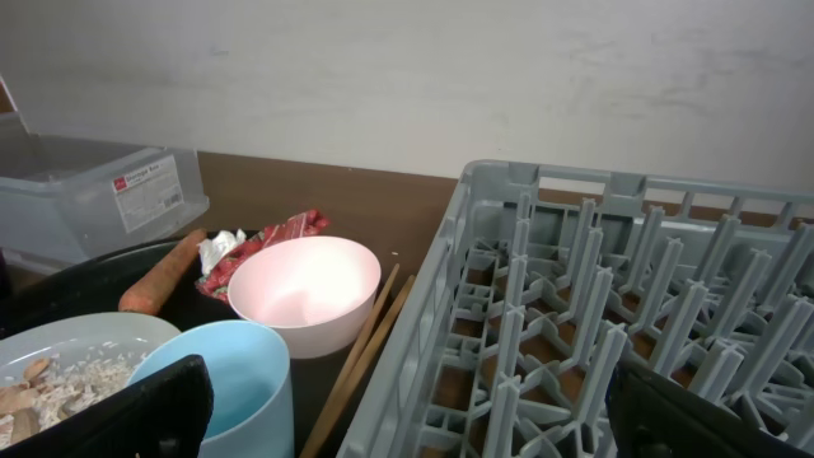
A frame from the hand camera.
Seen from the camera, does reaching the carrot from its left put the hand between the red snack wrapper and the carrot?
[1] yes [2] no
[2]
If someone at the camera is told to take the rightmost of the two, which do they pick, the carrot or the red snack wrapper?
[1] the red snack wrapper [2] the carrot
[1]
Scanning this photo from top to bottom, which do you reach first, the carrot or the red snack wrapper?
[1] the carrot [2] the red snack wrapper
[2]
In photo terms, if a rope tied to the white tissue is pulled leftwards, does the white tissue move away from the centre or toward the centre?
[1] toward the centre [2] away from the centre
[2]
